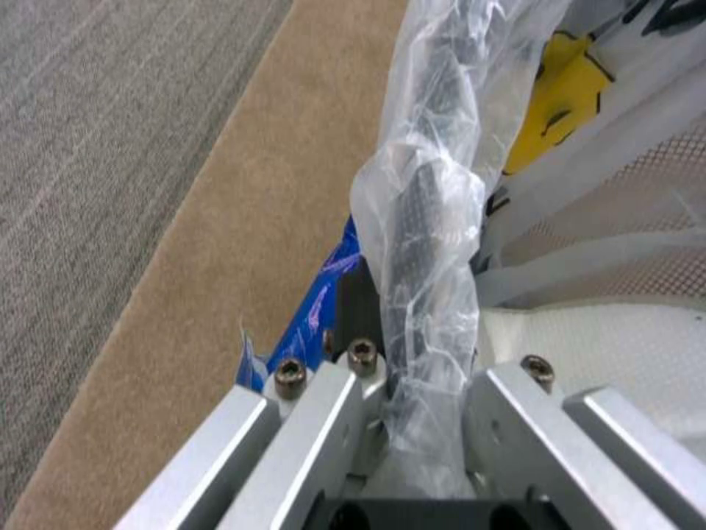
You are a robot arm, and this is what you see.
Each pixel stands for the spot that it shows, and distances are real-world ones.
Operator: Give me the direct distance from the point at (84, 359) to the point at (535, 291).
Robot: ~0.453 meters
Operator: With the point at (63, 345) as zero, what's the depth of the point at (225, 42)?
Robot: ~0.233 meters
Operator: Which is the more faraway one, the point at (535, 291) or the point at (225, 256)?
Robot: The point at (225, 256)
Operator: Order the point at (84, 359) and the point at (627, 101) by distance to the camera: which is closest?
Robot: The point at (627, 101)
Operator: What distance separates the point at (24, 230) from the camera?
Robot: ~0.430 meters
